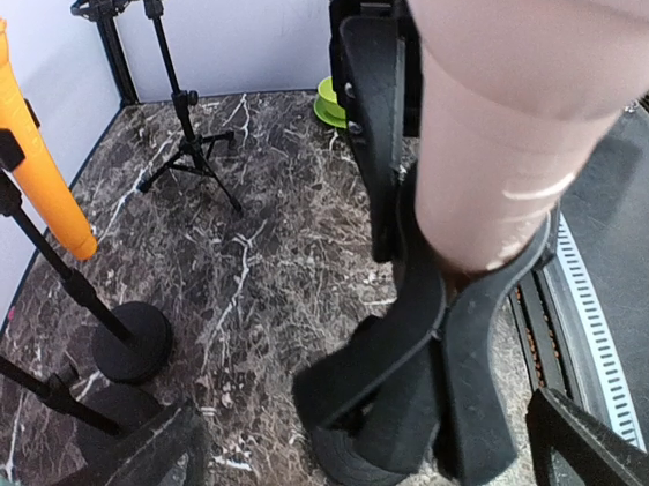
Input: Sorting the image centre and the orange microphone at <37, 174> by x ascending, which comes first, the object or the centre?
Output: The object.
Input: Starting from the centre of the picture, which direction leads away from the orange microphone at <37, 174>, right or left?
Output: Right.
